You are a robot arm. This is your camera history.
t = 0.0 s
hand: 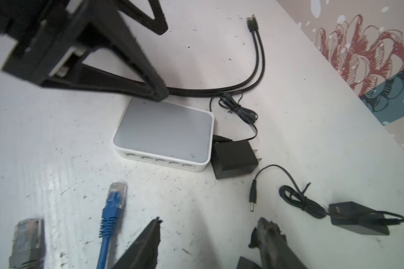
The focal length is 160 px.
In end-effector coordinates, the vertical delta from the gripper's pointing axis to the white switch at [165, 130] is 1.4 cm up.
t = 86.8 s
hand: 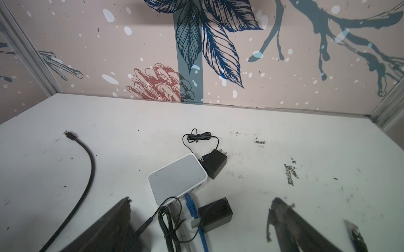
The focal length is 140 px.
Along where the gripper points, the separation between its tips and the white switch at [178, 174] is 14.4 cm.
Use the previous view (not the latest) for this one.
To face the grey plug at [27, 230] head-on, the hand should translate 14.3 cm to the left and 3.1 cm down.
